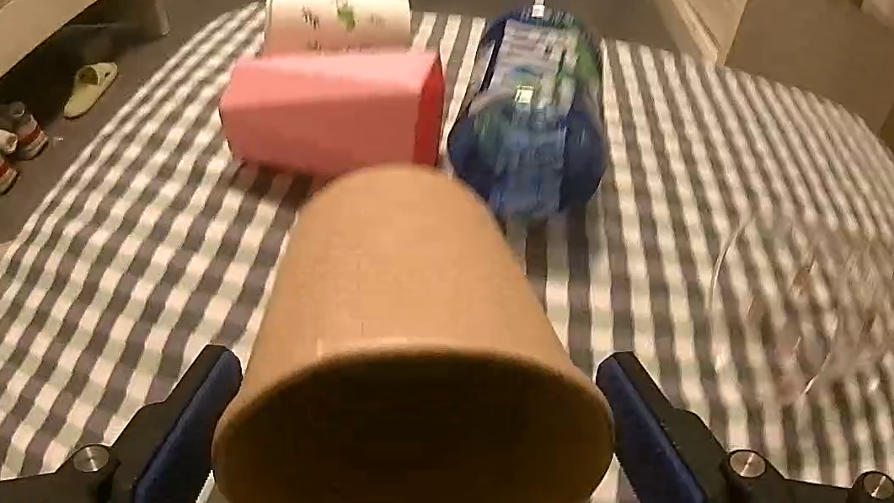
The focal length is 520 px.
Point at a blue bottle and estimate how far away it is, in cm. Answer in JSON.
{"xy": [531, 112], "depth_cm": 19.0}
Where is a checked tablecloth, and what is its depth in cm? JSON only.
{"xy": [716, 154], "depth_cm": 28.6}
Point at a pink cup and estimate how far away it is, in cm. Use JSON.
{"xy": [337, 120], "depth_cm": 21.4}
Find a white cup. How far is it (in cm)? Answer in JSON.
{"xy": [337, 15], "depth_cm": 26.6}
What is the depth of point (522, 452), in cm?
11.6
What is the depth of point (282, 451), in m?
0.112
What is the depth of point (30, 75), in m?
1.310
